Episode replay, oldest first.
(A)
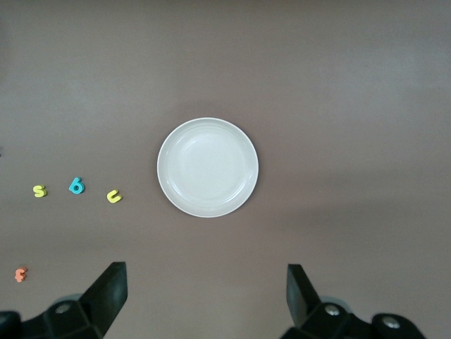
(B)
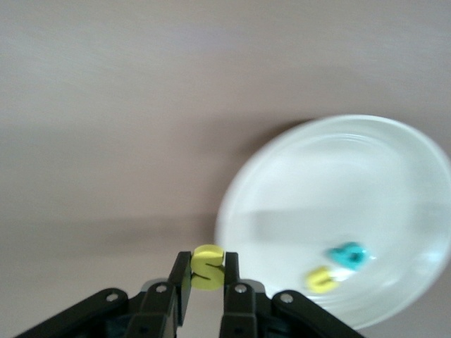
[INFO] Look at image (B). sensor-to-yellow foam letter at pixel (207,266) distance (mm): 147
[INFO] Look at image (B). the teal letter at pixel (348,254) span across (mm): 30
